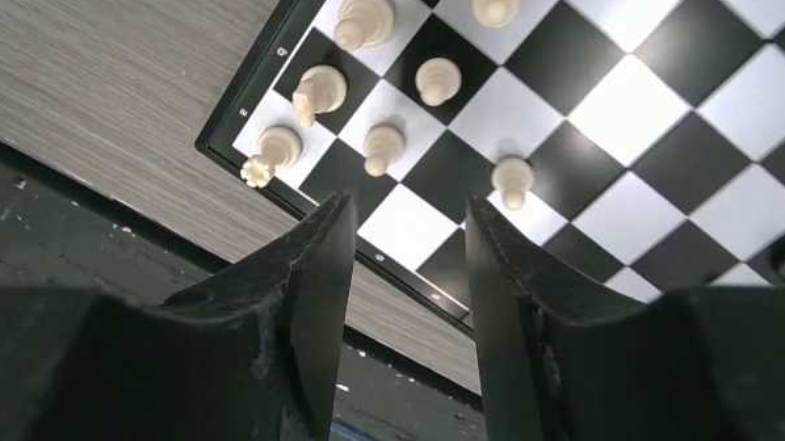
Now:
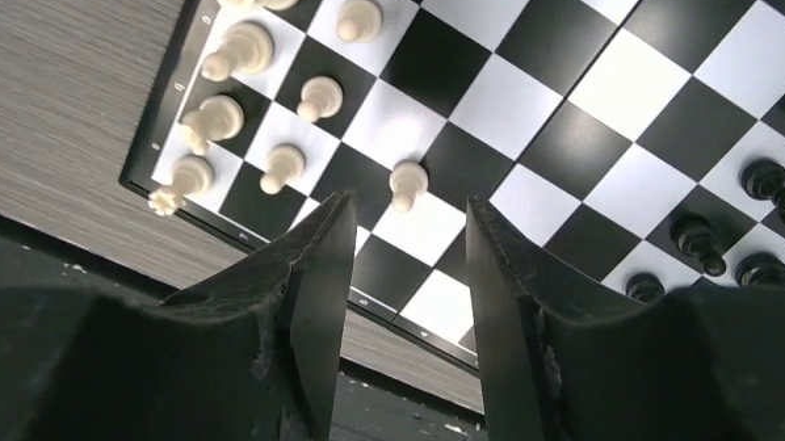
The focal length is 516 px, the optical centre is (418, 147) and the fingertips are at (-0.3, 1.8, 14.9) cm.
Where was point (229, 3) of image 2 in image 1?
out of view
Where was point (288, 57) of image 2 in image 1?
[407, 32]
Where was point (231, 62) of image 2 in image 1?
[363, 31]
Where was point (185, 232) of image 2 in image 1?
[251, 206]
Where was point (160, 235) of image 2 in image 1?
[224, 206]
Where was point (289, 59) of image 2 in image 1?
[408, 34]
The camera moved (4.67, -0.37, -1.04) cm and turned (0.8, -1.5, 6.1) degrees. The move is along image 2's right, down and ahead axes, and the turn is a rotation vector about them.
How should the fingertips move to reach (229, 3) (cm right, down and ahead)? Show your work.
Match in image 1: out of view, so can't triangulate
Estimated depth ~ 15.2 cm
Right of the camera = (x - centre x) * depth / focal length = (229 - 418) * 15.2 / 516 = -5.6 cm
Down from the camera = (y - centre y) * depth / focal length = (3 - 147) * 15.2 / 516 = -4.2 cm
From the fingertips = (right, down, depth) - fingertips = (-5.6, -4.2, 15.2) - (-0.3, 1.8, 14.9) = (-5.3, -6.0, 0.3) cm
Would closing now pinch that exact spot? no
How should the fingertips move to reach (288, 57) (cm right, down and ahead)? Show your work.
Match in image 1: (407, 32)
Lens distortion: small
Without the rotation = (407, 32) rotated by (-0.8, 1.5, -6.1) degrees = (409, 41)
Parallax in x = 409 - 288 = 121 px
Pixels from centre = 409 - 418 = -9 px
Depth = (focal length * move right - pixels from centre * move ahead) / parallax = (516 * 4.67 - (-9) * (-1.04)) / 121 = (2409.72 - 9.36) / 121 = 2400.36 / 121 = 19.8 cm
Right of the camera = (x - centre x) * depth / focal length = (288 - 418) * 19.8 / 516 = -5.0 cm
Down from the camera = (y - centre y) * depth / focal length = (57 - 147) * 19.8 / 516 = -3.5 cm
From the fingertips = (right, down, depth) - fingertips = (-5.0, -3.5, 19.8) - (-0.3, 1.8, 14.9) = (-4.7, -5.3, 4.9) cm
Would closing now pinch that exact spot? no
